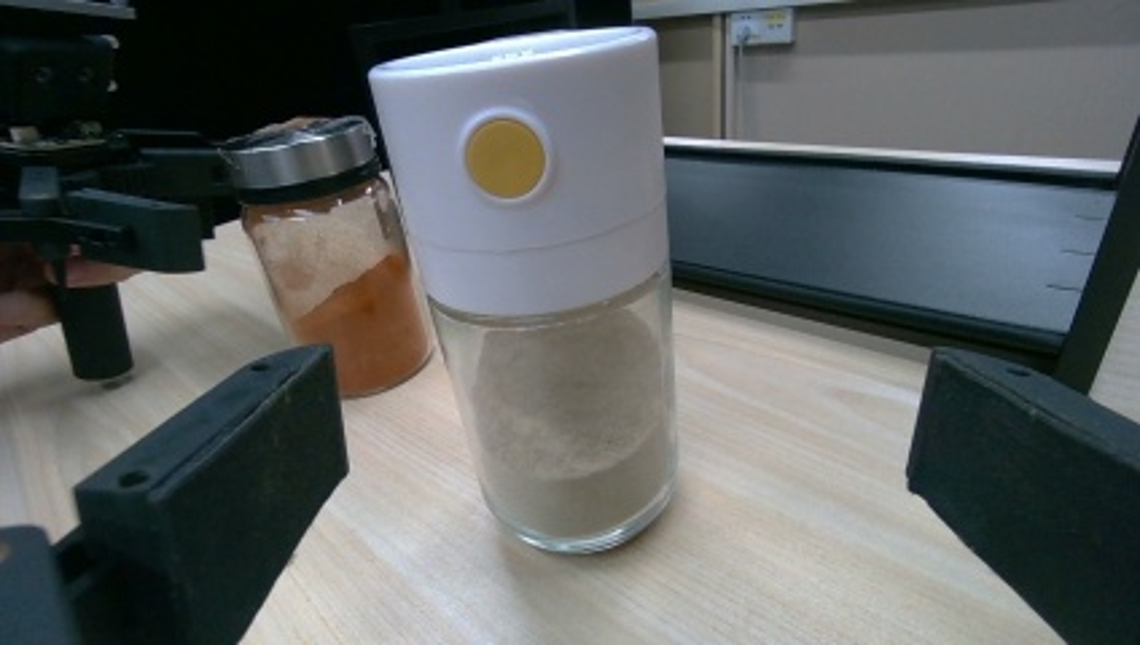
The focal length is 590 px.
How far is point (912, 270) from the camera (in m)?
0.30
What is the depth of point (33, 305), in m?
0.27
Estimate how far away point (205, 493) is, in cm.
6.0
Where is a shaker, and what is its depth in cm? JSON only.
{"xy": [552, 296], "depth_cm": 12.8}
